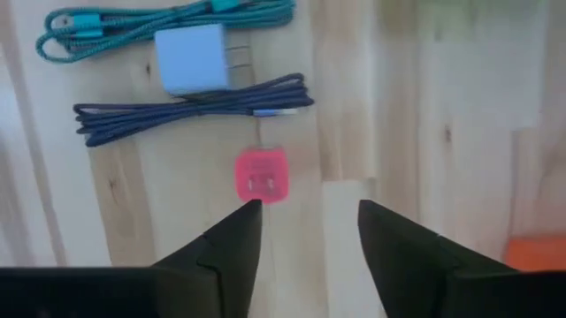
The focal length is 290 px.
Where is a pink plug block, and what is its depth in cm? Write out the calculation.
Position in the image: (261, 173)
Opposite edges: (234, 175), (288, 175)
Size in pixels = 288 - 234 = 54 px
Actual size ≈ 3.5 cm
Depth = focal length × actual size / size in pixels = 290 × 3.5 / 54 = 18.8 cm
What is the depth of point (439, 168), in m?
0.23
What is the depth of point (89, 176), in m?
0.22
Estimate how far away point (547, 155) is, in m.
0.23
